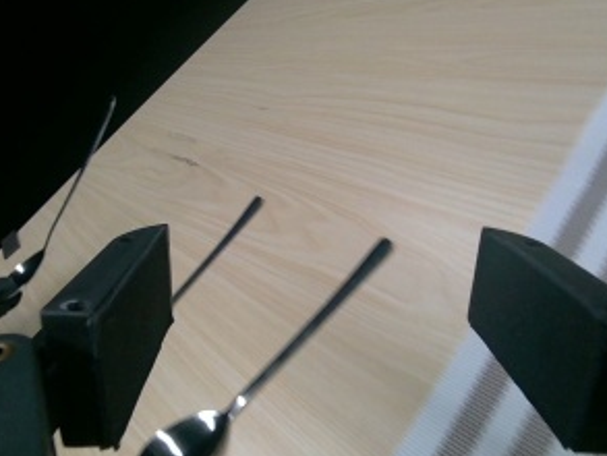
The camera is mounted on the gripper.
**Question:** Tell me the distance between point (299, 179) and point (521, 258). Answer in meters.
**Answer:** 0.261 m

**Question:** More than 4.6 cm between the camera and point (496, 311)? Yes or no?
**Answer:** yes

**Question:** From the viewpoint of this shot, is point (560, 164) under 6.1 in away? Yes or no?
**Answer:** no

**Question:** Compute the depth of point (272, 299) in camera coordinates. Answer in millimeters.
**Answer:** 280 mm

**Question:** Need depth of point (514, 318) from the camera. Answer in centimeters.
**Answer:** 8.8 cm

